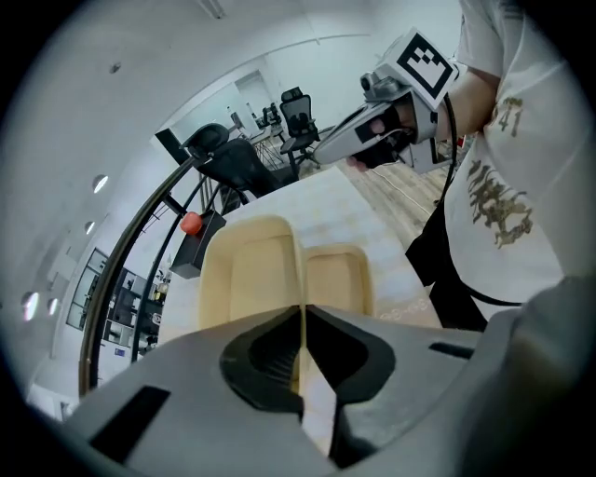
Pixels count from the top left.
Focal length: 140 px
Query: What's the depth of the larger container seen at x=244, y=279 in this frame (cm)? Just the number.
Result: 14.8
Query: The point at x=234, y=258 vs the smaller container seen at x=337, y=279, which is nearer the lens?
Result: point at x=234, y=258
Query: I'm trying to figure out how much farther back the point at x=314, y=178 is than the point at x=347, y=143. Any idea (cm)? Just the number.
Result: 37.8
Query: Between the point at x=214, y=250 and the point at x=169, y=237, which is at greater depth?
Result: point at x=169, y=237
Query: what is distance between the larger container seen at x=244, y=279 and the smaller container seen at x=337, y=279
In cm, please. Just the number.
Result: 15.1
Query: What's the camera's distance to the point at x=251, y=291 (cm)? Just the number.
Result: 14.5
Query: In this picture, how far from the camera is the point at x=346, y=167 (cm)? Just the number.
Result: 187.5
